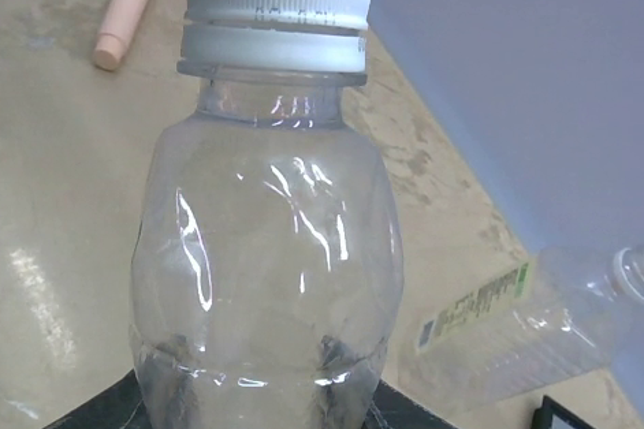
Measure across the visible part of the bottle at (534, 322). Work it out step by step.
Physical size ≈ 9.0 cm
Edge pixels: (516, 267), (554, 381)
Apparent size = √((554 − 516)² + (381 − 267)²) = 120 px
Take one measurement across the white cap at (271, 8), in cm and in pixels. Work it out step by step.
Physical size ≈ 2.6 cm
Edge pixels: (188, 6), (366, 11)
Apparent size = √((366 − 188)² + (11 − 6)²) = 178 px
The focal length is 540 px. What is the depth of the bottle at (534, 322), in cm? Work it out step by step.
Distance = focal length × physical size ÷ apparent size = 540 × 9.0 ÷ 120 = 40.5 cm
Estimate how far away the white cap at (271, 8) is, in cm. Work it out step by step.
Distance = focal length × physical size ÷ apparent size = 540 × 2.6 ÷ 178 = 7.9 cm
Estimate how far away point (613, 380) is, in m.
0.626
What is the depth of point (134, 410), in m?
0.093
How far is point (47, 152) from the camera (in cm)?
47.0
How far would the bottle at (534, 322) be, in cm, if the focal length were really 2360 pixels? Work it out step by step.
Distance = focal length × physical size ÷ apparent size = 2360 × 9.0 ÷ 120 = 177.0 cm
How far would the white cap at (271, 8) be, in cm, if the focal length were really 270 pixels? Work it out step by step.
Distance = focal length × physical size ÷ apparent size = 270 × 2.6 ÷ 178 = 3.9 cm
